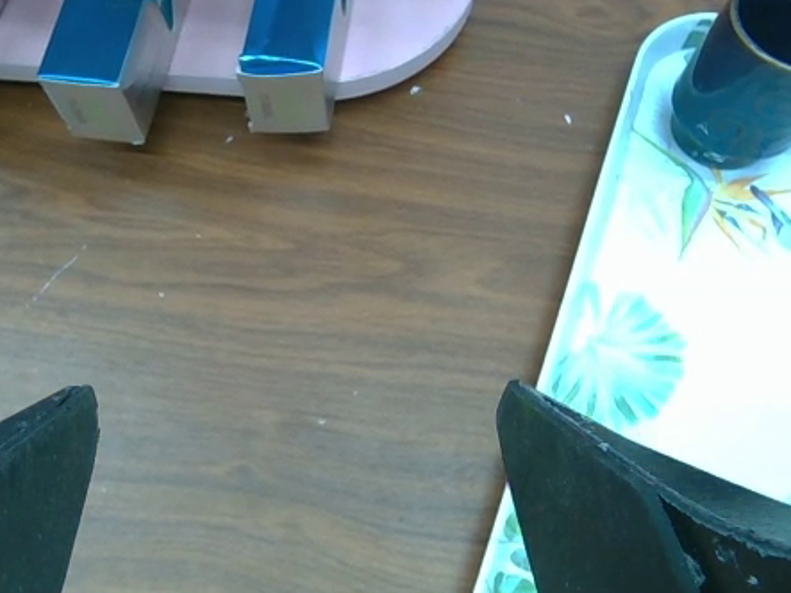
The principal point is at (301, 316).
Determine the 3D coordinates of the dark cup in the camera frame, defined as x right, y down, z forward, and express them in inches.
7.8, -4.1, 11.5
